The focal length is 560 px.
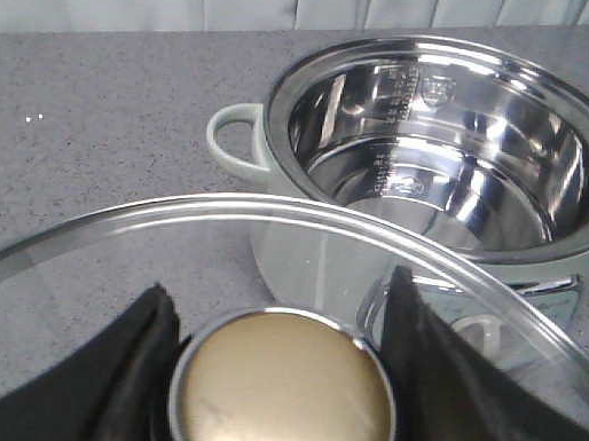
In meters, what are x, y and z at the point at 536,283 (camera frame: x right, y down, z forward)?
(0.124, 0.032, 0.291)

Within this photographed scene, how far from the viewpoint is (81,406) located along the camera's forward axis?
0.076 m

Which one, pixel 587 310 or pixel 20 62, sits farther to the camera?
pixel 20 62

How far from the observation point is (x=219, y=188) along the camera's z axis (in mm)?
503

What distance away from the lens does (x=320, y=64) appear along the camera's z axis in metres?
0.408

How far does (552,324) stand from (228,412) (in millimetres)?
112

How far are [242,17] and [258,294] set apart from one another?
0.425 m

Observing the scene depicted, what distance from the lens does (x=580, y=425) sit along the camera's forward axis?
76mm

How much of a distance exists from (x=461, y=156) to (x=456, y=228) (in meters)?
0.060

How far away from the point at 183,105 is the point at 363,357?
0.521 metres

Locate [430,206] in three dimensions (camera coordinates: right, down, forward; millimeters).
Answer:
(117, -12, 485)

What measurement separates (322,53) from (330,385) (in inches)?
13.80

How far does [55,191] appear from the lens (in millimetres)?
481

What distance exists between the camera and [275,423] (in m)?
0.093

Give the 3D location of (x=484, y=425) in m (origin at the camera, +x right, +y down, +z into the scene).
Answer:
(0.026, 0.028, 0.078)

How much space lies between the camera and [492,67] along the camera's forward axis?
0.428 metres

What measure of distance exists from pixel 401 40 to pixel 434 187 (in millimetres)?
125

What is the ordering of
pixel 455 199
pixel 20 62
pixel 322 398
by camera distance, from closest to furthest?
1. pixel 322 398
2. pixel 455 199
3. pixel 20 62

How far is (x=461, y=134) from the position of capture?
458 mm

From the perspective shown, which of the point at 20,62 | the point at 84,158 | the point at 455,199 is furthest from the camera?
the point at 20,62

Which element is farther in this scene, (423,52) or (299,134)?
(423,52)

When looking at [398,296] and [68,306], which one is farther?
[68,306]

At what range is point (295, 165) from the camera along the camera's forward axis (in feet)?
1.057
